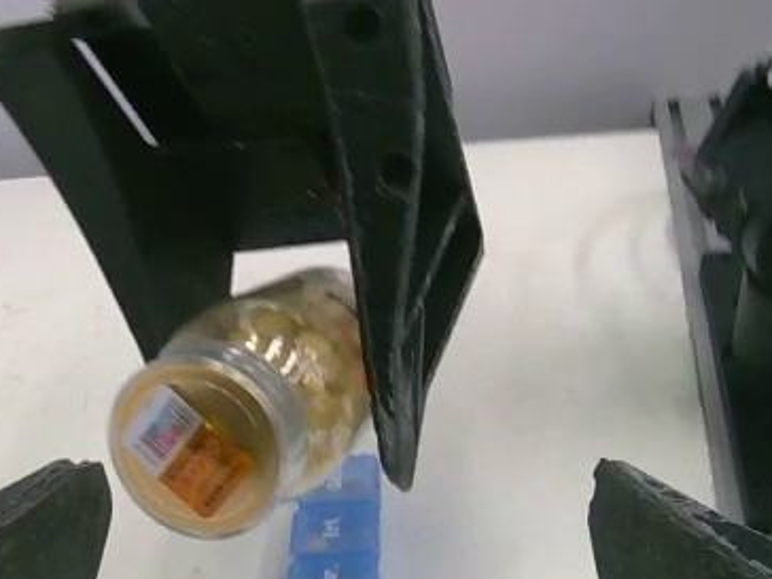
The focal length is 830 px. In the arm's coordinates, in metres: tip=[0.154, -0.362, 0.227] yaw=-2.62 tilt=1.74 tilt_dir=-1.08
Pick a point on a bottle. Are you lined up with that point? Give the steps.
Bottle: pixel (249, 410)
Where the gripper would land if lowered straight down: below the picture
Offset right in the picture ≈ -0.019 m
Offset up in the picture ≈ 0.020 m
Picture right, in the arm's axes = (cos(yaw), sin(yaw)) = (cos(-2.62), sin(-2.62)) = (-0.867, -0.498)
Picture up, in the arm's axes = (-sin(yaw), cos(yaw)) = (0.498, -0.867)
Move = offset right × picture right + offset up × picture up = -0.019 × (-0.867, -0.498) + 0.020 × (0.498, -0.867) = (0.026, -0.008) m
Target = tip + move = (0.154, -0.362) + (0.026, -0.008) = (0.180, -0.370) m
Distance to move = √(0.026² + (-0.008)²) = 0.027 m
Lined up (within 0.02 m)? 0.027 ≥ 0.02, so no
